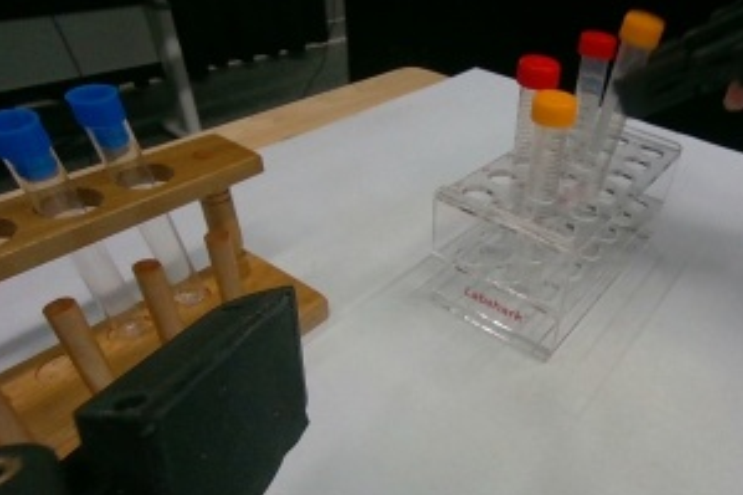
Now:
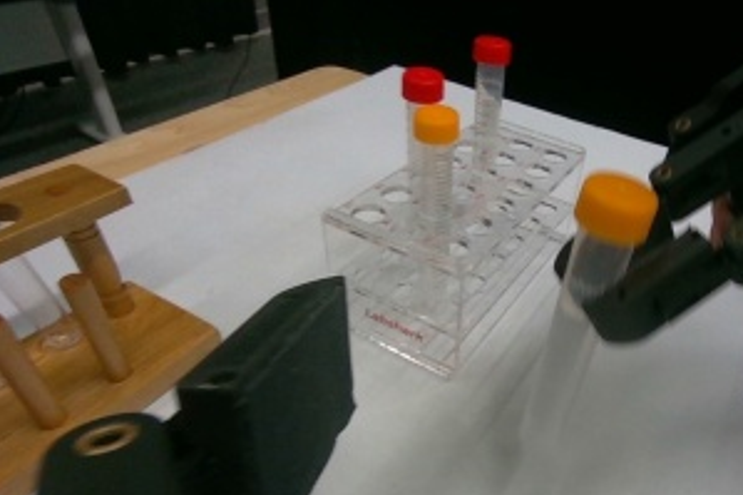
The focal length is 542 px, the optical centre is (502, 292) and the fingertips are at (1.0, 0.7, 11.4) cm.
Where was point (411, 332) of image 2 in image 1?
[510, 311]
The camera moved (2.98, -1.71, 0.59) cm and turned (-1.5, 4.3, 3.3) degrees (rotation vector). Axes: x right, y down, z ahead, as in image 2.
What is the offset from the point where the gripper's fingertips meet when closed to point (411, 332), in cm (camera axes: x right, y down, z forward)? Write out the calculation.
Match in image 1: (510, 311)
Lens distortion: small
Without the rotation = (510, 311) rotated by (1.5, -4.3, -3.3) degrees = (470, 298)
Disparity in x = 470 − 411 = 59 px
Pixels from centre = 470 − 502 = -32 px
Depth = (focal length × move right − pixels from centre × move ahead) ÷ disparity = (542 × 2.98 − (-32) × 0.59) ÷ 59 = (1615.16 − (-18.88)) ÷ 59 = 1634.04 ÷ 59 = 27.7 cm
Right of the camera = (x − centre x) × depth ÷ focal length = (411 − 502) × 27.7 ÷ 542 = -4.7 cm
Down from the camera = (y − centre y) × depth ÷ focal length = (332 − 292) × 27.7 ÷ 542 = 2.0 cm
Offset = (right, down, depth) − fingertips = (-4.7, 2.0, 27.7) − (1.0, 0.7, 11.4) = (-5.7, 1.3, 16.3) cm
If I closed now, would that point be between the fingertips? no
